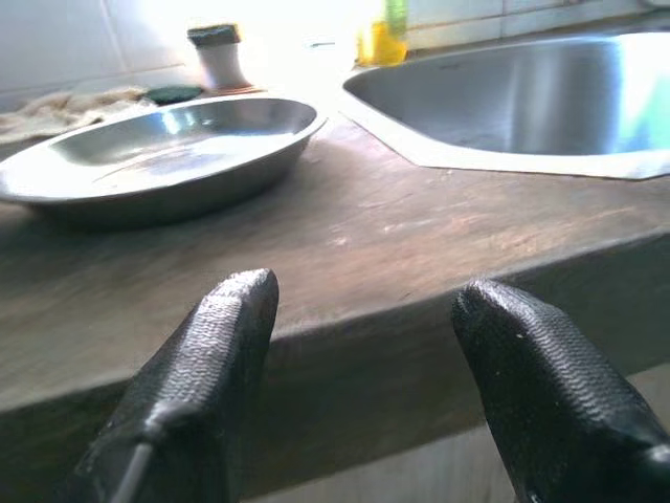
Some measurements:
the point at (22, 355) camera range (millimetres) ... 141
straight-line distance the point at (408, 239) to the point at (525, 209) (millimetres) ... 50
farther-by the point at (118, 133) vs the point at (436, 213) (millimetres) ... 114
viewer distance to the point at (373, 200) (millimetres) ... 208
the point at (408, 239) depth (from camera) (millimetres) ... 168
